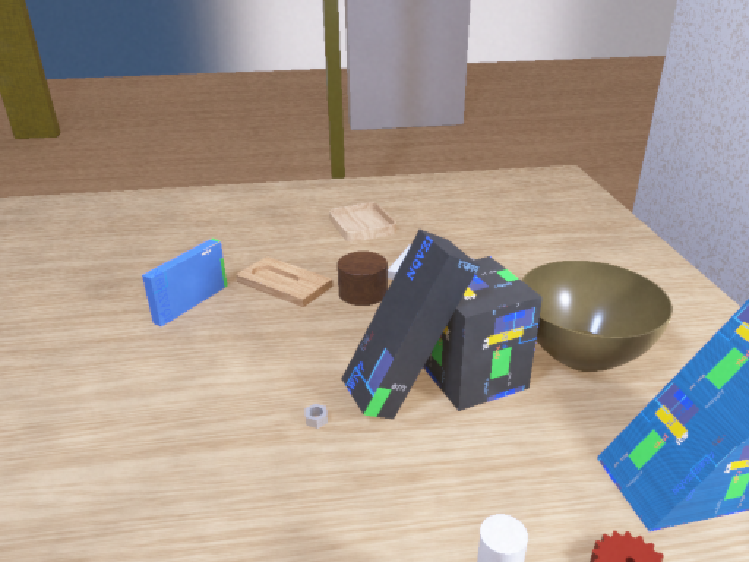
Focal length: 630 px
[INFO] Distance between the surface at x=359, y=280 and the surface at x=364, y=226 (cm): 21
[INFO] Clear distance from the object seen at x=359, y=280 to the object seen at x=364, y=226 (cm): 11
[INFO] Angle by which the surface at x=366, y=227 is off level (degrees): 7
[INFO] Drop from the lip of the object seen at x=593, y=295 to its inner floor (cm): 6
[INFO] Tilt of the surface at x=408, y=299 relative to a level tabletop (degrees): 61
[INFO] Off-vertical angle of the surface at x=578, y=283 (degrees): 21
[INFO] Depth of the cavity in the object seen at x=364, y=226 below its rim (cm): 1
